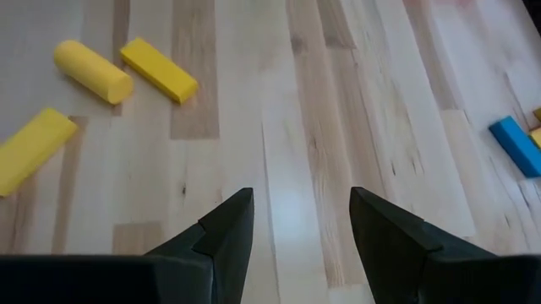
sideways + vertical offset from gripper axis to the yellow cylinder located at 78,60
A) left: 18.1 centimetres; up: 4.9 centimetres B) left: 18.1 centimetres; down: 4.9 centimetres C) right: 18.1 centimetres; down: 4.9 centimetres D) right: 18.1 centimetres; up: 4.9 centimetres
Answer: A) left: 18.1 centimetres; up: 4.9 centimetres
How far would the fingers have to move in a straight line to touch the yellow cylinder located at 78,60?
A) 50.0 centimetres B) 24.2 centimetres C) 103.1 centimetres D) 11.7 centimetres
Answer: B) 24.2 centimetres
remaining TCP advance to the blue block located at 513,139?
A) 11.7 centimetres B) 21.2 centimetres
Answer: B) 21.2 centimetres
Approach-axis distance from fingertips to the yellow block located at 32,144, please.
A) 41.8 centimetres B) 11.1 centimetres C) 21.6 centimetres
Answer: B) 11.1 centimetres
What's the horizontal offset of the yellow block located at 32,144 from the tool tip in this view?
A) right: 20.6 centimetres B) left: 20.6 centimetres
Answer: B) left: 20.6 centimetres
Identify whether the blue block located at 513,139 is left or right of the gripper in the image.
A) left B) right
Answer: B) right
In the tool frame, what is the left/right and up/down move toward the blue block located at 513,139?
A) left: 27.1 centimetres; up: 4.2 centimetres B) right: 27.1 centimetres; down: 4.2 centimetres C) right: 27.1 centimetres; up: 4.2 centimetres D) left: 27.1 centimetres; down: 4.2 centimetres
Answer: B) right: 27.1 centimetres; down: 4.2 centimetres
